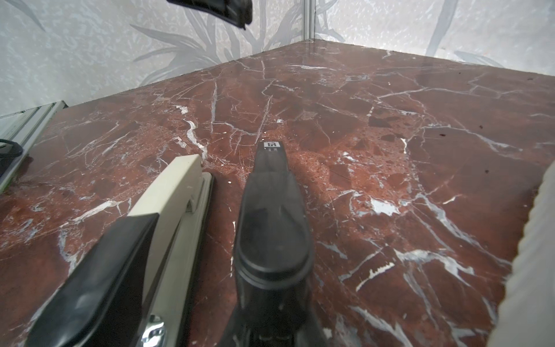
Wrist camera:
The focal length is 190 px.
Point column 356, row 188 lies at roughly 0.18 m from the camera.
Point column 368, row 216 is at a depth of 0.16 m.
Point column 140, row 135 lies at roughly 0.30 m from the camera.
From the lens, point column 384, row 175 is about 0.18 m away.
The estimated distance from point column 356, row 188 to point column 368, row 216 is 0.03 m.
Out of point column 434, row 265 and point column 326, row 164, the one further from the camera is point column 326, row 164.
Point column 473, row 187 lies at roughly 0.16 m from the camera.
